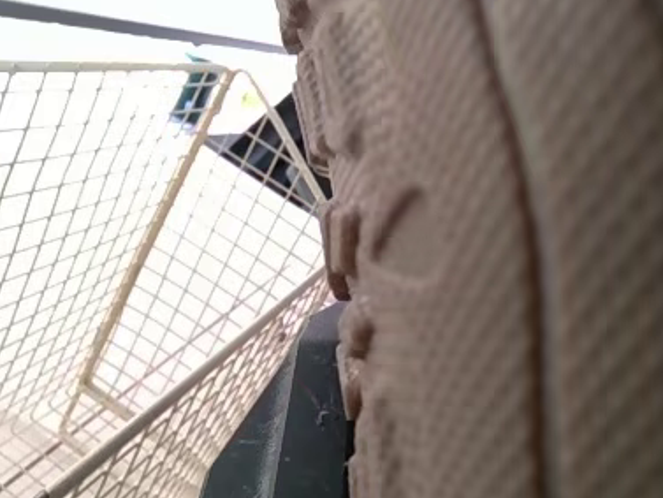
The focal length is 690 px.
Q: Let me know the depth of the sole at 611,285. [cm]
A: 6.2 centimeters
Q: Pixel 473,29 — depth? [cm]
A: 6.9 centimeters
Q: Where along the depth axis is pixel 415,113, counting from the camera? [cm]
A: 7.6 centimeters
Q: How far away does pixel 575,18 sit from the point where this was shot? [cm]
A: 6.3 centimeters
